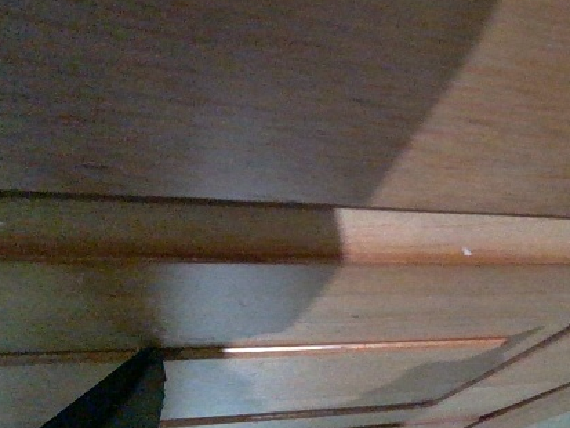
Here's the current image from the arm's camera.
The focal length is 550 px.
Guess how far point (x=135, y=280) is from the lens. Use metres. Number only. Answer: 0.070
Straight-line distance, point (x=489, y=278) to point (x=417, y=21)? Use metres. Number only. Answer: 0.044
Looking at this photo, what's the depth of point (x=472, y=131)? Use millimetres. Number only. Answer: 57
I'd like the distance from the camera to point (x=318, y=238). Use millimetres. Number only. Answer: 67
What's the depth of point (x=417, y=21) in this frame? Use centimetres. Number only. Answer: 4.3
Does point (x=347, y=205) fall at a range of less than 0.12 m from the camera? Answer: Yes.
